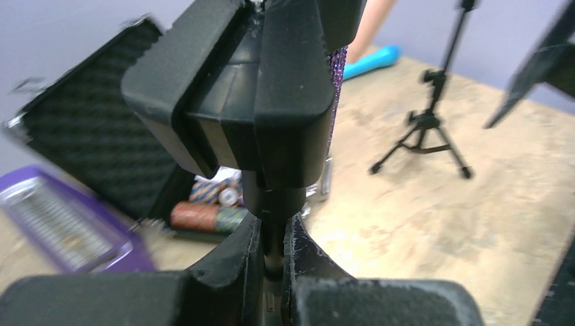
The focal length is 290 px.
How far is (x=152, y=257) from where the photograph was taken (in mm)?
431

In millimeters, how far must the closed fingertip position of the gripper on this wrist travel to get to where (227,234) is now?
291

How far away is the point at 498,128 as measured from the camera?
56.5 cm

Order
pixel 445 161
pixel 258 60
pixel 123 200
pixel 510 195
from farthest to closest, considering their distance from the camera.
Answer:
pixel 445 161 → pixel 510 195 → pixel 123 200 → pixel 258 60

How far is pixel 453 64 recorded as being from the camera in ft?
2.366

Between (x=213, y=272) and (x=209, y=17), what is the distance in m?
0.063

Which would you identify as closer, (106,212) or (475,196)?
(106,212)

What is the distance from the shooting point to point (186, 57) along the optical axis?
0.062 metres

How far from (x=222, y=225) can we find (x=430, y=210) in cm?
31.8

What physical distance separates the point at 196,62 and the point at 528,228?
0.526 meters

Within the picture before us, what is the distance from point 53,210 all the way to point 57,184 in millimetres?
28

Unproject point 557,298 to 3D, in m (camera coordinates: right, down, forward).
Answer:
(0.325, 0.162, 0.354)

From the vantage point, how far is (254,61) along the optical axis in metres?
0.063

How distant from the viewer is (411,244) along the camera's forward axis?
41.8cm

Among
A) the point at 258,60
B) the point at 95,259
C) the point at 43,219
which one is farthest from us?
the point at 95,259

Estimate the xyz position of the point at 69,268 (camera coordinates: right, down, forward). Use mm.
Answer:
(-264, 122, 341)

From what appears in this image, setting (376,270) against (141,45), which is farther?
(141,45)

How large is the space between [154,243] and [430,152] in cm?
48.3

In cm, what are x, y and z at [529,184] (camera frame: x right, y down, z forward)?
(39.0, 3.1, 47.2)

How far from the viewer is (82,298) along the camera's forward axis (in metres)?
0.032

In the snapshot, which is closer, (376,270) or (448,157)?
(376,270)

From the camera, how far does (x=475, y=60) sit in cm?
67.8

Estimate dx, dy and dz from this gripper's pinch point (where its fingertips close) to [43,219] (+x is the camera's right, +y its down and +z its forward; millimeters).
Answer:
(-250, 31, 150)

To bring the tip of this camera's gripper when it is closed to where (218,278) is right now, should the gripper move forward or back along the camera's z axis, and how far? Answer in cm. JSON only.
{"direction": "back", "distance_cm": 8.2}

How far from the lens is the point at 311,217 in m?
0.458

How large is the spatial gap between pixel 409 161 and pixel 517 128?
9.42 inches

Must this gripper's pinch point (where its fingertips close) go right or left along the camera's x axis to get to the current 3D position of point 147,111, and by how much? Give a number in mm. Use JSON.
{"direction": "left", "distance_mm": 20}
